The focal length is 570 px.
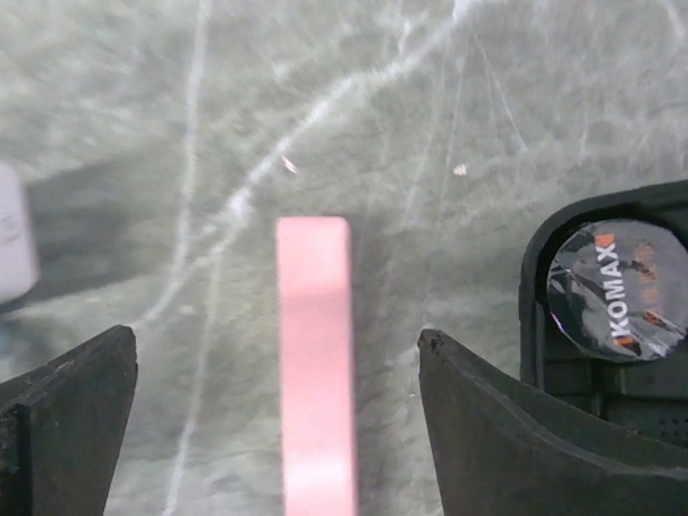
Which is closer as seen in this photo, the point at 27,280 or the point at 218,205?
the point at 27,280

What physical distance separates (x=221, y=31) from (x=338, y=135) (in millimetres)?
78

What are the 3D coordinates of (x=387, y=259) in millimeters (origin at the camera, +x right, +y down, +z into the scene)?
(19, 1, 260)

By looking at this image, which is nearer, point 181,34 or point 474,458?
point 474,458

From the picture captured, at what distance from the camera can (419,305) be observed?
25.8cm

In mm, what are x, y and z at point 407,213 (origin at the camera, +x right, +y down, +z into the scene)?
(28, -20, 259)

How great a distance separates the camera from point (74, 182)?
28.1 cm

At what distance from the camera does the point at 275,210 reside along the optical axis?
0.27 metres

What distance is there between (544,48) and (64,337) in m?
0.26

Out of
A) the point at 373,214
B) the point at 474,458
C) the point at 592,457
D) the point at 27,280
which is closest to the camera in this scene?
the point at 592,457

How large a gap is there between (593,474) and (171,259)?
0.24 m

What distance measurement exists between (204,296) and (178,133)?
0.08 meters

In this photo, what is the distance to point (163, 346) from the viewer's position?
0.27 m

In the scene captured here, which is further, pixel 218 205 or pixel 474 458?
pixel 218 205

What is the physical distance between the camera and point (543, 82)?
25.3 cm

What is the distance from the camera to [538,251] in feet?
0.72

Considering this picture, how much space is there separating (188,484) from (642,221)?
22.8 centimetres

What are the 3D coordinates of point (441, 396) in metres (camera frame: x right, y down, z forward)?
(0.021, 0.030, 0.126)

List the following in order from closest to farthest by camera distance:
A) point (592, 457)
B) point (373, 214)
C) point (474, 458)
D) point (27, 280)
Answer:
point (592, 457), point (474, 458), point (27, 280), point (373, 214)

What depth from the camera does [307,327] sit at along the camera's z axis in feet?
0.72

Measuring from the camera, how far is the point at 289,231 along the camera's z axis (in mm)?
221

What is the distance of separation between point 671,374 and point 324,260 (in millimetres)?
138

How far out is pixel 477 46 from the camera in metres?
0.26
